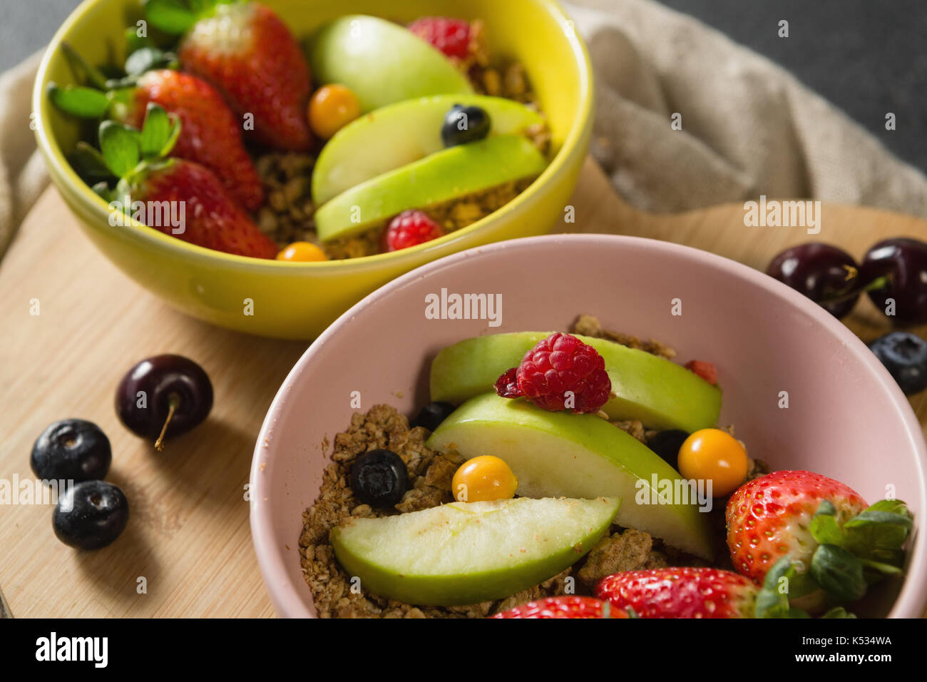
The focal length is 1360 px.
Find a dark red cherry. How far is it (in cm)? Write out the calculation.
Location: (163, 397)
Endpoints: (117, 413), (210, 382)
Span in pixels = √((210 − 117)² + (413 − 382)²) = 98 px
Actual span ≈ 2.4 cm
Depth = focal length × actual span ÷ span in pixels = 1360 × 2.4 ÷ 98 = 33.3 cm
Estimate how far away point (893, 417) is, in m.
0.29
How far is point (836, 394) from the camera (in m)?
0.30
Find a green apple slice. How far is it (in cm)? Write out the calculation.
Location: (471, 548)
Endpoints: (343, 564), (607, 528)
Span in pixels = √((607 − 343)² + (564 − 528)²) = 266 px
Actual span ≈ 5.6 cm
Depth = focal length × actual span ÷ span in pixels = 1360 × 5.6 ÷ 266 = 28.6 cm
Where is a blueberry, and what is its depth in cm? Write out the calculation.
Location: (71, 452)
Endpoints: (30, 457), (110, 448)
Span in pixels = √((110 − 30)² + (457 − 448)²) = 81 px
Actual span ≈ 1.9 cm
Depth = focal length × actual span ÷ span in pixels = 1360 × 1.9 ÷ 81 = 31.9 cm
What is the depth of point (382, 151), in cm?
35.5
